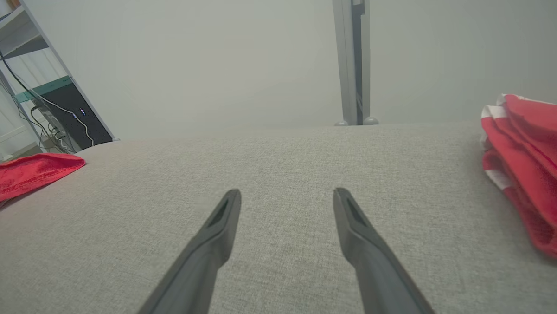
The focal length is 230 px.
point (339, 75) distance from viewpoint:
54 centimetres.
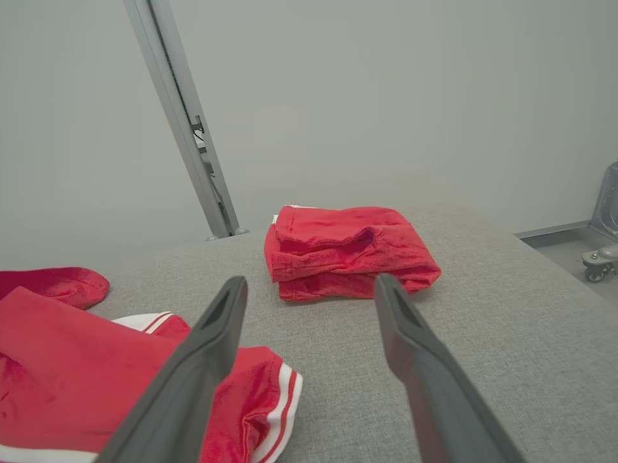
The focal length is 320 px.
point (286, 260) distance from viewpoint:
26 centimetres.
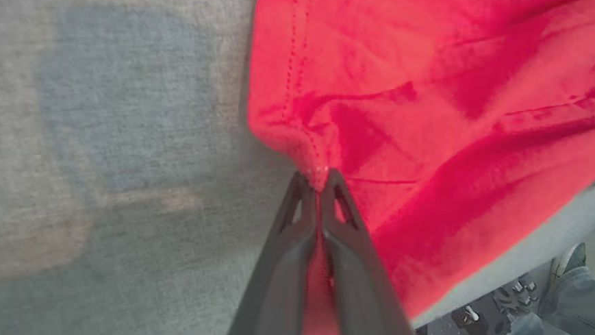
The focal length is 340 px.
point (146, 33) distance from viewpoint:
9 centimetres.
